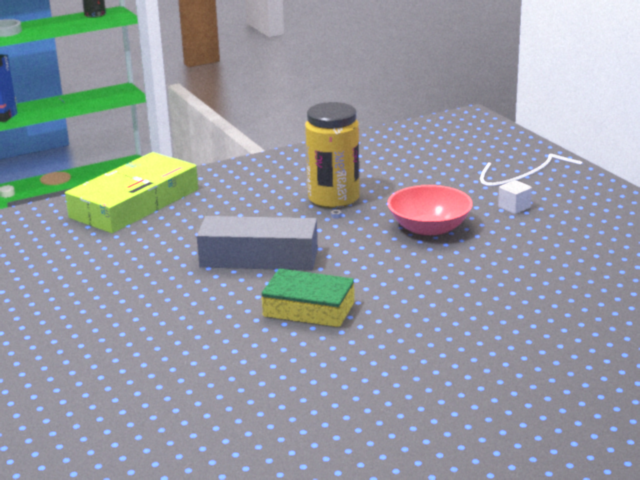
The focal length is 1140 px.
How wide is the jar located at 332,154, so I know how far to open the claw?
1: 0.11m
2: 0.07m
2
What's the biggest dimension of the jar located at 332,154?
1: 0.15m
2: 0.25m
3: 0.41m
1
Tell me how wide the block located at 257,242 is.
1: 0.07m
2: 0.14m
1
What's the end-to-end length of the sponge located at 308,297?
1: 0.06m
2: 0.11m
2
Distance of the jar located at 332,154 from the lens?
1: 3.14m
2: 1.56m
2
Which of the sponge located at 308,297 and the bowl located at 429,208 is at the front, depth-wise?
1: the sponge
2: the bowl
1
Give the depth of the block located at 257,242 relative to the camera.
1: 2.87m
2: 1.43m
2
what length is the block located at 257,242
1: 0.15m
2: 0.08m
3: 0.29m
1
